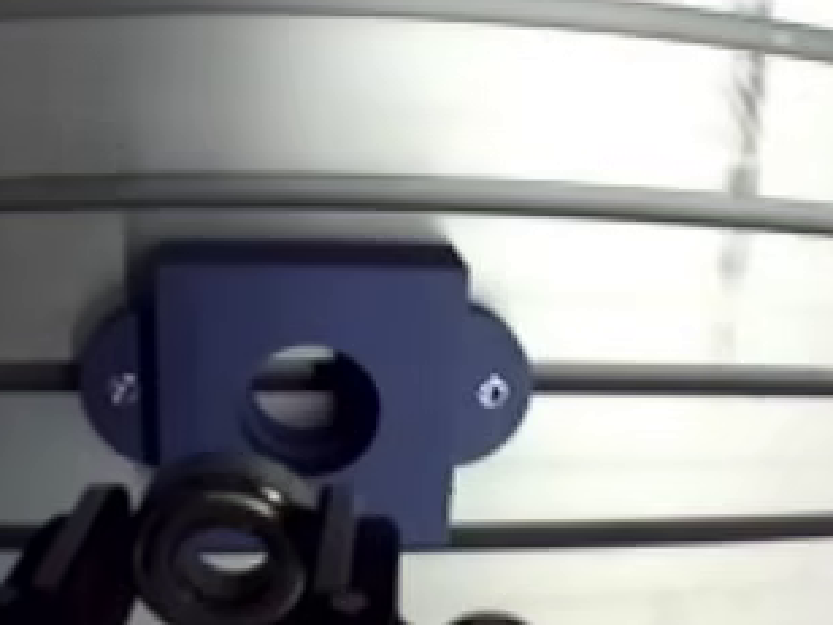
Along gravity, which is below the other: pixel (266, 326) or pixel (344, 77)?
pixel (344, 77)

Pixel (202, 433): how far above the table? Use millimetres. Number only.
26

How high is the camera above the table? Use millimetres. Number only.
261

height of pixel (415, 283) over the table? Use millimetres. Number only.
25

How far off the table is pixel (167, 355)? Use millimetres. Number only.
26

